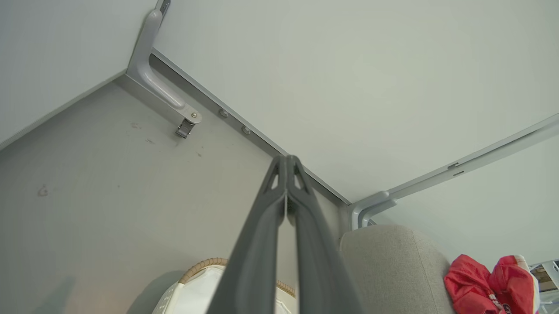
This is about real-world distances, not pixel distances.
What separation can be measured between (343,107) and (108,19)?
1.874 ft

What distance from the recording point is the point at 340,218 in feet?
3.13

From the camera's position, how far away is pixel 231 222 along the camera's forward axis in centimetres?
58.8

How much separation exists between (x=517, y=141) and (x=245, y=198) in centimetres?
88.4

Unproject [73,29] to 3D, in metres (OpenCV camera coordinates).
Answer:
(-0.288, -0.169, 0.276)

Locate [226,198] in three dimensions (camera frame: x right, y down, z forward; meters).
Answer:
(-0.158, 0.142, 0.619)

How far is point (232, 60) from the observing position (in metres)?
0.60

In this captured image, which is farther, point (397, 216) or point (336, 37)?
point (397, 216)

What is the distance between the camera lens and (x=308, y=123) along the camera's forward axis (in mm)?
698

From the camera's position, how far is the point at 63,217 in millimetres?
364

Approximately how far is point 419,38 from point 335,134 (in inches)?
13.44

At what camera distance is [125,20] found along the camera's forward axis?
0.37 metres

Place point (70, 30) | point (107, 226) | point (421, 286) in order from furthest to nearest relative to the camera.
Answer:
point (421, 286) → point (107, 226) → point (70, 30)

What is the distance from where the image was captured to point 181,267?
0.45 metres

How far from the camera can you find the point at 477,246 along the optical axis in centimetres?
101.8

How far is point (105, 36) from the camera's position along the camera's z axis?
0.35 meters

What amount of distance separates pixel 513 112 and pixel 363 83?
0.44 m

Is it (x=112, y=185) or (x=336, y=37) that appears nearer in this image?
(x=112, y=185)

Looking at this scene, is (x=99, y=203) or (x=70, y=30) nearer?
(x=70, y=30)

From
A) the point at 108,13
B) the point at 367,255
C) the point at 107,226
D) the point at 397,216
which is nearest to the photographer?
the point at 108,13

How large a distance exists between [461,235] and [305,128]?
955 mm

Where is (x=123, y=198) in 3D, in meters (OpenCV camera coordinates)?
(-0.337, 0.104, 0.445)

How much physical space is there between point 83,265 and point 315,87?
0.65 m
